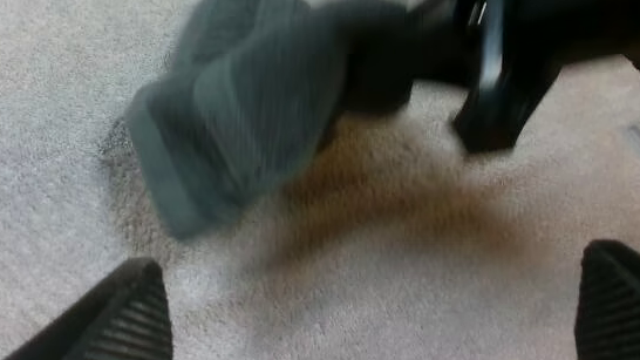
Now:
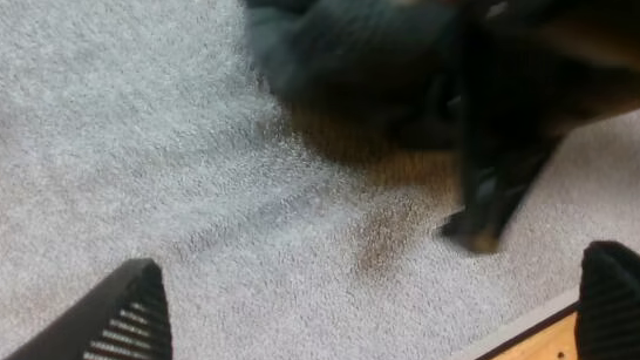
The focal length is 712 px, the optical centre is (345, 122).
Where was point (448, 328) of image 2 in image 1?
out of view
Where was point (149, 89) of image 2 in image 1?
[51, 302]
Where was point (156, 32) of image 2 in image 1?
[56, 242]
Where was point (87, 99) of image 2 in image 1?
out of view
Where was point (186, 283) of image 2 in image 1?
out of view
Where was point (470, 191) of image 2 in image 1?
moved
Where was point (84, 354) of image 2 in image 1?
on the gripper
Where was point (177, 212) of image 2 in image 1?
out of view
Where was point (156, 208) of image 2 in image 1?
out of view
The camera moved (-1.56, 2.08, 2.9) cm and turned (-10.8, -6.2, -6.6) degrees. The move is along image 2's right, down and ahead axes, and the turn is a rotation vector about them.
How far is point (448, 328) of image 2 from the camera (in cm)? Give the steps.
In image 1: out of view, so can't triangulate
Estimated depth ≈ 36.0 cm
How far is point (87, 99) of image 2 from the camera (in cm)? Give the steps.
In image 1: out of view, so can't triangulate
Estimated depth ≈ 34.3 cm
